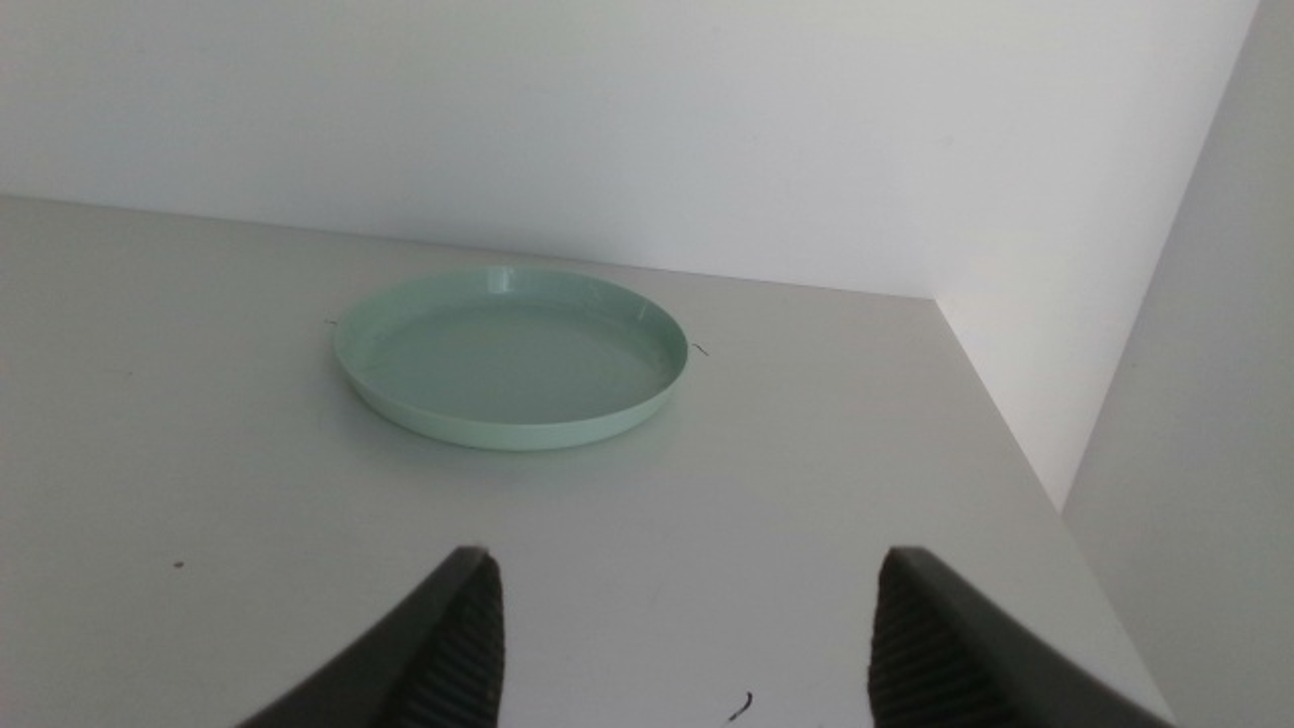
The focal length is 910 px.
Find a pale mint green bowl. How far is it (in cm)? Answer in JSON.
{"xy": [506, 356], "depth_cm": 50.0}
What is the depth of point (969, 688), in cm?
8.9
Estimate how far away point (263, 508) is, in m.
0.37
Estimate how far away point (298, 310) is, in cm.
53.0
